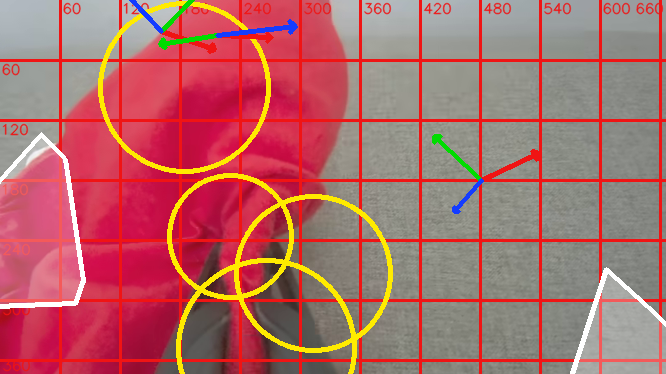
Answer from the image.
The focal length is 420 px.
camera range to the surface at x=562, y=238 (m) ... 0.177
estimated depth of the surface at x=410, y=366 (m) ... 0.139
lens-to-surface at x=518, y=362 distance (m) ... 0.145
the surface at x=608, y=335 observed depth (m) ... 0.154
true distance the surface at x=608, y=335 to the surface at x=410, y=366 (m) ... 0.070
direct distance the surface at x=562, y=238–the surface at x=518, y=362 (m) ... 0.057
